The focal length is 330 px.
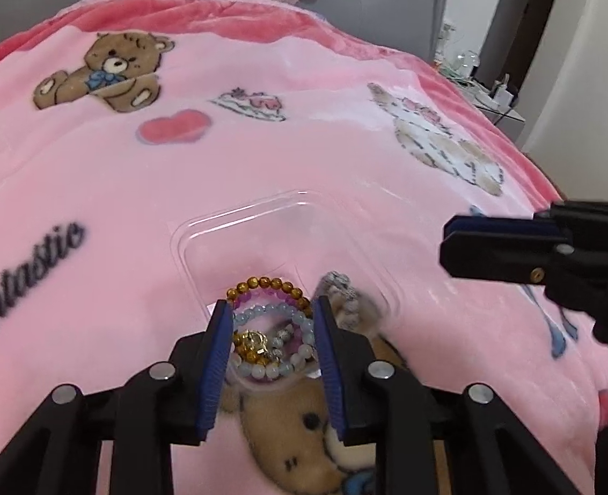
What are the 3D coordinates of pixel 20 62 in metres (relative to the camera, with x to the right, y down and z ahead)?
(-0.409, -0.267, 0.288)

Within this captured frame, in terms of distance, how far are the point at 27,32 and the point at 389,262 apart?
0.691m

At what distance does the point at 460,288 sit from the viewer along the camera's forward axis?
10.45 inches

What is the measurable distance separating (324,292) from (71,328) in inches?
6.92

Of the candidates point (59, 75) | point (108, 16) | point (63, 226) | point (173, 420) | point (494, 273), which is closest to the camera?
point (173, 420)

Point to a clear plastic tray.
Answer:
(281, 219)

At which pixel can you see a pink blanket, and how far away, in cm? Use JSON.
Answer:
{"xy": [66, 171], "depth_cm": 23.3}

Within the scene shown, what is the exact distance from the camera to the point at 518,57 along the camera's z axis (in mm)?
2828

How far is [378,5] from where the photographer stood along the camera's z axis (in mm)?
748

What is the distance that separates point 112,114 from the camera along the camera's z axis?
0.305 meters

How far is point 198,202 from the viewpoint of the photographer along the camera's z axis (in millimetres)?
255

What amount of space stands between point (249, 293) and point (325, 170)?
0.163 meters

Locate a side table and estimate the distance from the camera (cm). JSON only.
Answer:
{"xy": [511, 124], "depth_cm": 104.1}

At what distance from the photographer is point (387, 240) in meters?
0.283

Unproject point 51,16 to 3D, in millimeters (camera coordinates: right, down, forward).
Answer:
(-587, -544, 458)

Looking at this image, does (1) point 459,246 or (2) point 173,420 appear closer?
(2) point 173,420

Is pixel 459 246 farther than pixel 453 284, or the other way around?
pixel 453 284

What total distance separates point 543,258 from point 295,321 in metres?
0.152

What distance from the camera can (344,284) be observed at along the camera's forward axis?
246 mm

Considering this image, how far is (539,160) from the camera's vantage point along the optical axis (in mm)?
1814
